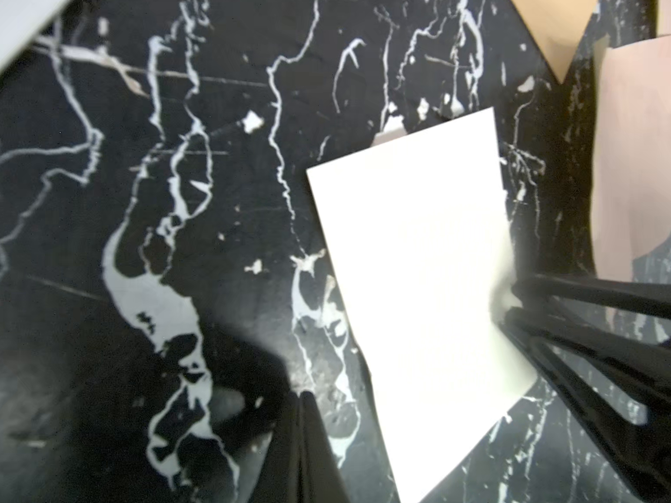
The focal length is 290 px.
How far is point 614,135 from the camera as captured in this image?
0.213 m

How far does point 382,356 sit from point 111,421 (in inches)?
3.60

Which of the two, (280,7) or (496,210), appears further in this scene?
(496,210)

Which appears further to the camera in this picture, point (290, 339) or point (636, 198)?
point (636, 198)

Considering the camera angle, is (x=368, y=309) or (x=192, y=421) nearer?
(x=192, y=421)

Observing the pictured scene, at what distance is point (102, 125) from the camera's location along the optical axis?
0.217 feet

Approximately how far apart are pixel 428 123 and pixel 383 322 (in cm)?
8.0

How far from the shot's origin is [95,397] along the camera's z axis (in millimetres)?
70

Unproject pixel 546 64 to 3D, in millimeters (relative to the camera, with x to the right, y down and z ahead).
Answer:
(114, -96, 172)

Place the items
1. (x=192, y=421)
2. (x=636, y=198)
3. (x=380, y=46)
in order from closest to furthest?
(x=192, y=421)
(x=380, y=46)
(x=636, y=198)

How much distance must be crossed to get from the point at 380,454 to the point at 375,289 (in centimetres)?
6.4

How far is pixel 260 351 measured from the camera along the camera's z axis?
0.305ft

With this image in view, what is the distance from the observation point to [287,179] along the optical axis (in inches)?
3.71

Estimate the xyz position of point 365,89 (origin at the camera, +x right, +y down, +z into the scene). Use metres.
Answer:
(0.010, -0.057, 0.109)

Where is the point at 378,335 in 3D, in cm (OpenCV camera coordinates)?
(1.6, 3.1, 11.9)

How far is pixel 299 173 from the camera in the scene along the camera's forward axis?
0.096 meters

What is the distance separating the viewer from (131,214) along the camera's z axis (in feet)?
0.233

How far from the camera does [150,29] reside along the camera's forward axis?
0.231 ft

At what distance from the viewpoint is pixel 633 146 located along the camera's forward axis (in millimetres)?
229

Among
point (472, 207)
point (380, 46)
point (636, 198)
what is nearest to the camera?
point (380, 46)

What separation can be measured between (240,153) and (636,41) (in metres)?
0.302

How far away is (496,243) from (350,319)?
9.0 centimetres

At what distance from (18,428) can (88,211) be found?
0.168ft
